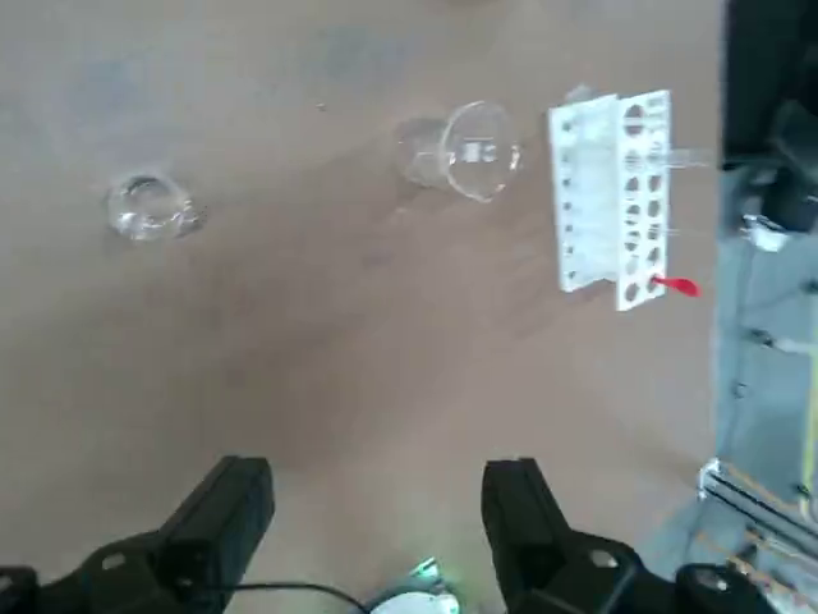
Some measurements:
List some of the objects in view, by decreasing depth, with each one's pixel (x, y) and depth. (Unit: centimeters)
- white test tube rack: [611, 154], 49.9 cm
- clear plastic cup: [474, 152], 46.2 cm
- clear plastic cup: [141, 207], 39.8 cm

